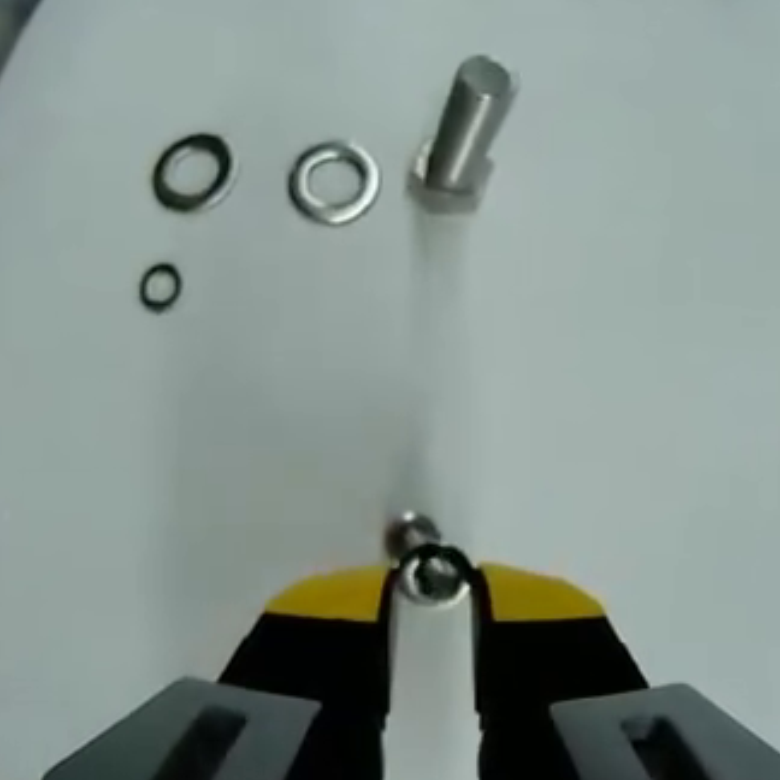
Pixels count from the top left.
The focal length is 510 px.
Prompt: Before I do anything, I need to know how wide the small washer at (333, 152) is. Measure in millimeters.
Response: 35 mm

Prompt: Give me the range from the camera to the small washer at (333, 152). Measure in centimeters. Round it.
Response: 19 cm

